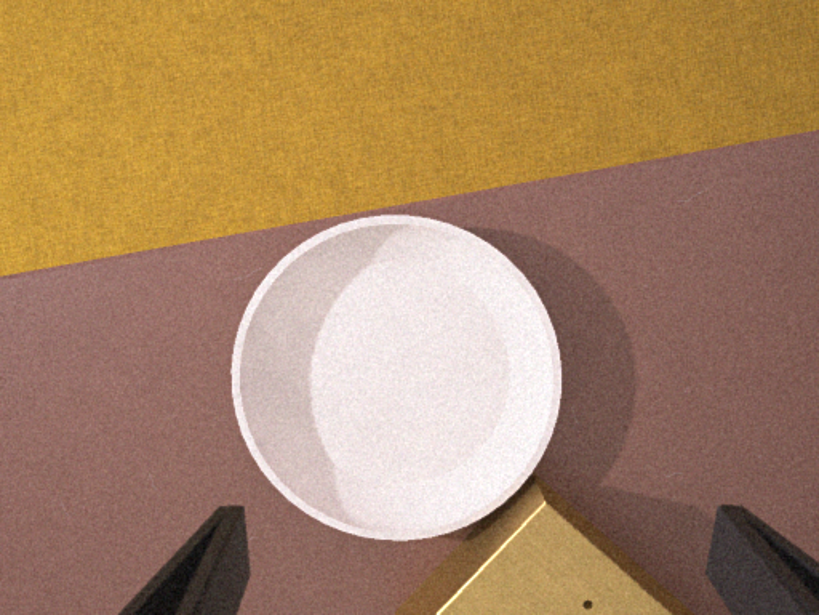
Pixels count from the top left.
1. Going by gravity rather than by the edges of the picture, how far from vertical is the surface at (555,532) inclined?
90°
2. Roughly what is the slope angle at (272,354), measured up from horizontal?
28°
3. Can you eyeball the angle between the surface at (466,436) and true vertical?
90°
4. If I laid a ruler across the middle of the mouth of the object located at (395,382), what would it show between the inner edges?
13.2 centimeters
